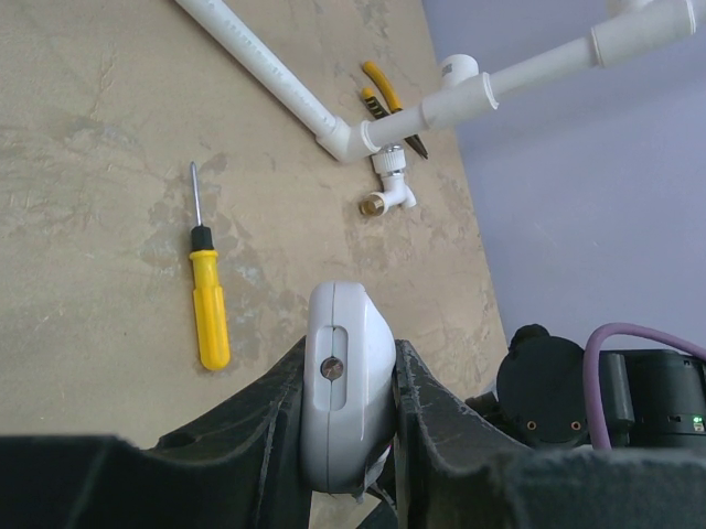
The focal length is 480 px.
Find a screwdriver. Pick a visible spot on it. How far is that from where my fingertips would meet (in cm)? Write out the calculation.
Where the fingertips would meet: pixel (357, 346), depth ≈ 14.8 cm
Screwdriver: pixel (209, 292), depth ≈ 32.0 cm
Forward = object depth - fingertip depth = 32.0 - 14.8 = 17.2 cm
Right of the fingertips ≈ -11.0 cm
Down from the fingertips ≈ -0.8 cm
Straight-line distance = √(forward² + right² + down²) = √(17.2² + (-11.0)² + (-0.8)²) = 20.4 cm
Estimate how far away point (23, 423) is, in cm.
23.3
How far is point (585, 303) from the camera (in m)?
0.811
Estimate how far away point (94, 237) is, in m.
0.279
